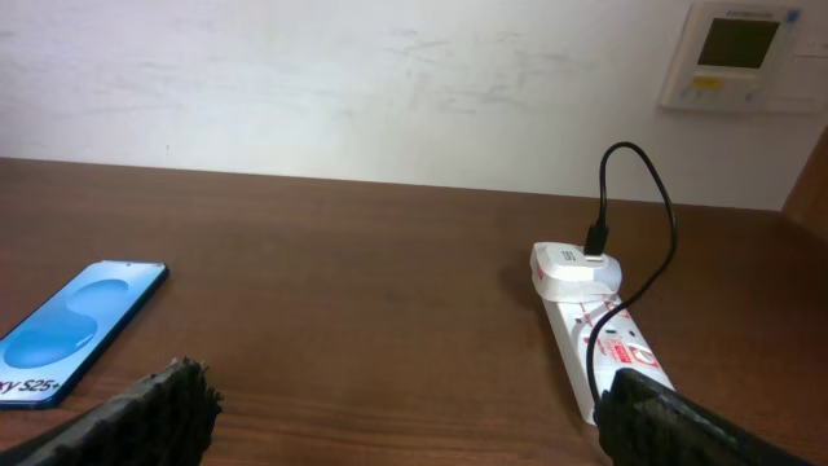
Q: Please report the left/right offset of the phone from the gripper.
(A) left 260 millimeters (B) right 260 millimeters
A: (A) left 260 millimeters
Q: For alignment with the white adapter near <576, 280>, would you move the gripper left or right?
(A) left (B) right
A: (B) right
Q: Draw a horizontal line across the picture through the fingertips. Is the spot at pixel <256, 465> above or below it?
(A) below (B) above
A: (A) below
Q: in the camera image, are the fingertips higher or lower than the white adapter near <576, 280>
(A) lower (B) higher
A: (A) lower
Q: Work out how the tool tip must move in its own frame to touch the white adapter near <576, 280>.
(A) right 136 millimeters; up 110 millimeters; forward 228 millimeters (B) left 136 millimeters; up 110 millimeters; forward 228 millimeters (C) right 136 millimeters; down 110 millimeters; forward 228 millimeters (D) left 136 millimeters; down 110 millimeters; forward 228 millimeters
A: (C) right 136 millimeters; down 110 millimeters; forward 228 millimeters
